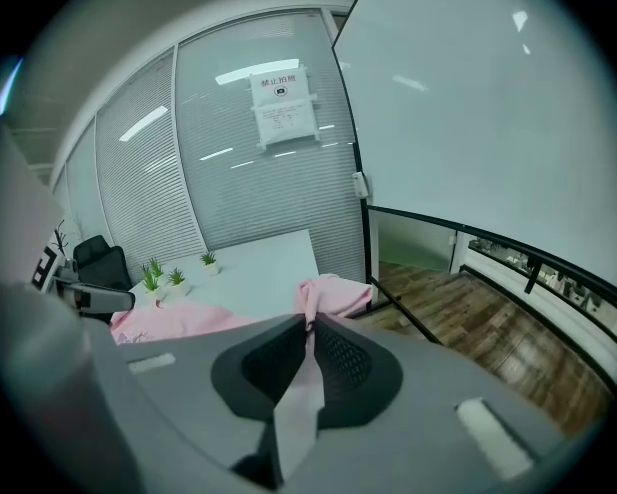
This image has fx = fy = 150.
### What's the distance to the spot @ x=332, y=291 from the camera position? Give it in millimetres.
about 117 millimetres

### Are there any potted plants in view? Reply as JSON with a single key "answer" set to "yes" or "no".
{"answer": "yes"}

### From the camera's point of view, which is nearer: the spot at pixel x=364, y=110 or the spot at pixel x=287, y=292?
the spot at pixel x=287, y=292

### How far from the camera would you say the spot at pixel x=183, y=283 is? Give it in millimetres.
about 402 millimetres

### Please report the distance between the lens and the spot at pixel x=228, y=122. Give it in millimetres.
about 651 millimetres

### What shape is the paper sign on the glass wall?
Rectangular

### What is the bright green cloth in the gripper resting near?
The cloth is pink, not green; it's near a white table.

